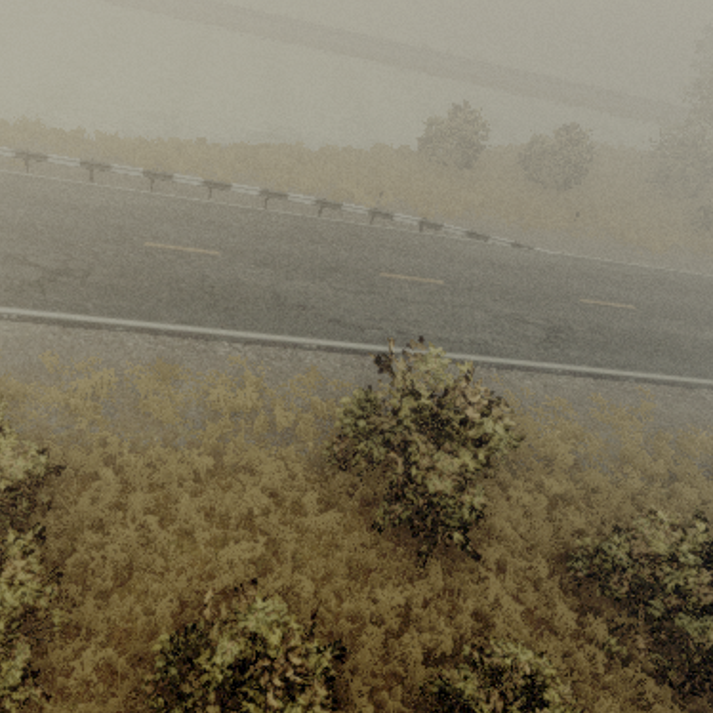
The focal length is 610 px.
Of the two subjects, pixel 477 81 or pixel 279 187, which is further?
pixel 477 81

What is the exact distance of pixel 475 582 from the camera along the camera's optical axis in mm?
12113

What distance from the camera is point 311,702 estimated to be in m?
7.64

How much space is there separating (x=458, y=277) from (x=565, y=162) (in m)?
12.9

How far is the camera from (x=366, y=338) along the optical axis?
17011 mm

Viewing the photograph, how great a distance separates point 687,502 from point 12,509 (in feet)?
48.2

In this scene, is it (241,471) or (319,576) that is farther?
(241,471)

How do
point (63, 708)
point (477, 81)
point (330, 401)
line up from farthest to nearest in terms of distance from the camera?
point (477, 81) > point (330, 401) > point (63, 708)

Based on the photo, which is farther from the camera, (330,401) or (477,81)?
(477,81)

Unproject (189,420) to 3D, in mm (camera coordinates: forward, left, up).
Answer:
(13326, 3689, -1339)

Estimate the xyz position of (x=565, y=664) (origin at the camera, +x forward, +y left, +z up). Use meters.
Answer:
(11.25, -3.49, -5.15)

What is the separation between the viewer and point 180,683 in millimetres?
7926

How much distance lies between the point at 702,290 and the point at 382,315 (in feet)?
49.4

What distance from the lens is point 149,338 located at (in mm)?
14850

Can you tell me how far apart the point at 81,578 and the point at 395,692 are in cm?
547

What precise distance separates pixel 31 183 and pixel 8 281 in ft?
18.0

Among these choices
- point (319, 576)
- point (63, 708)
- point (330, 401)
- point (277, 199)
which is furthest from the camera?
point (277, 199)

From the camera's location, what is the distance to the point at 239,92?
32.7 meters

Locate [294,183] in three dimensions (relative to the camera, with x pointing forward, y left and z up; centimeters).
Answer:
(2401, 256, 707)

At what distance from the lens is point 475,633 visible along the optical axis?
462 inches
